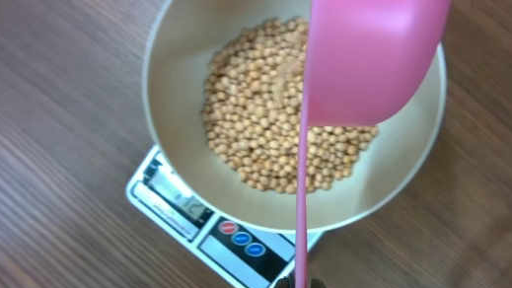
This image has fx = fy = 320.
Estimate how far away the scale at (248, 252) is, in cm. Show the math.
Actual size ≈ 15.1 cm
Opposite edges: (135, 172), (285, 275)
Size in the image = √((285 − 135)² + (275 − 172)²) = 182 px
Distance = focal length × actual size ÷ size in the image = 320 × 15.1 ÷ 182 = 26.5 cm
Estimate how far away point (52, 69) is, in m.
0.28
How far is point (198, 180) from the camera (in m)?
0.19
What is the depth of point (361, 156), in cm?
23.3
